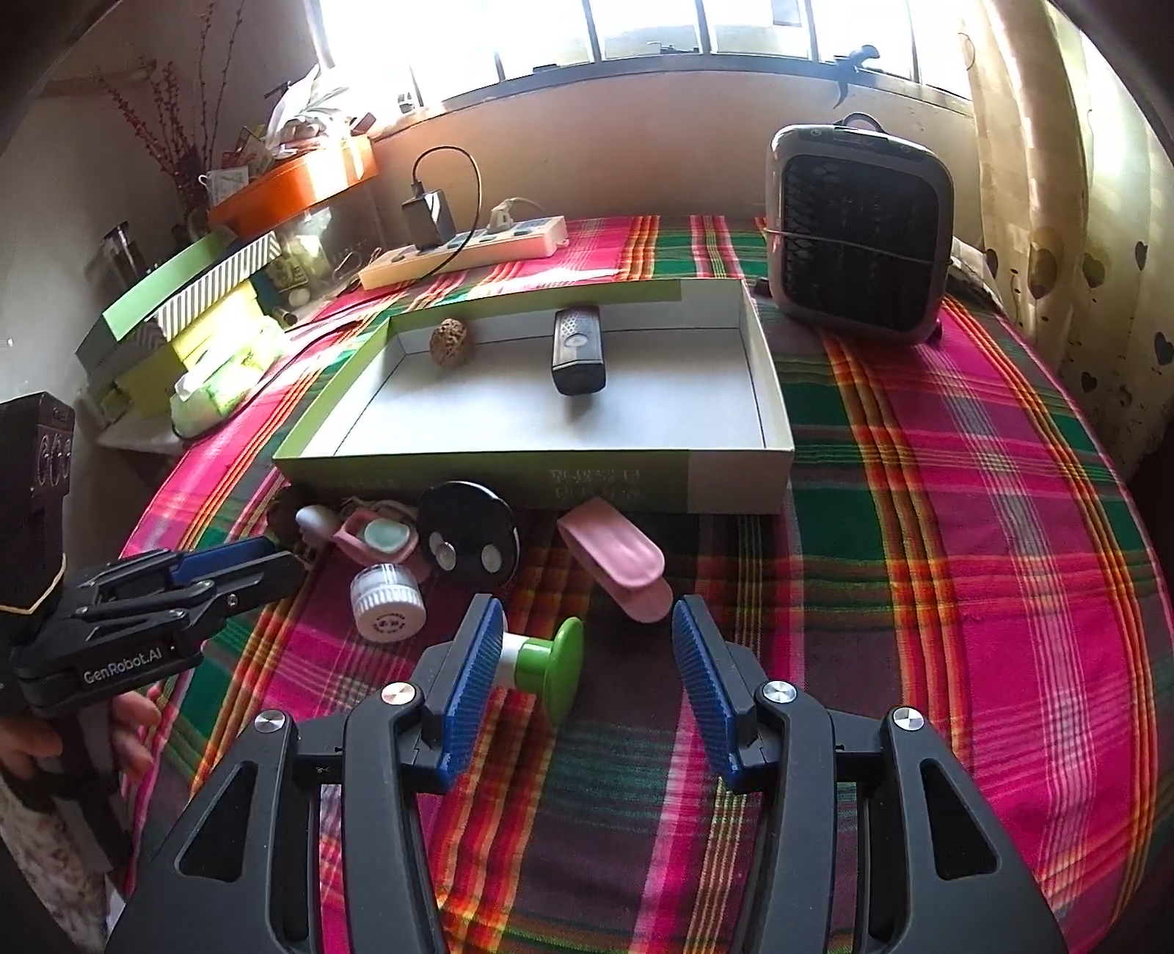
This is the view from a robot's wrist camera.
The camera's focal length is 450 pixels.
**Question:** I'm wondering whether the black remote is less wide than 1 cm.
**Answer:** no

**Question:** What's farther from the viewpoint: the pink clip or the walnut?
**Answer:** walnut

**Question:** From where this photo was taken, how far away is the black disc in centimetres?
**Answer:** 15.9

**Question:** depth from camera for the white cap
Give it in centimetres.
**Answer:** 14.0

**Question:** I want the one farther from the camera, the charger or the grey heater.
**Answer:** charger

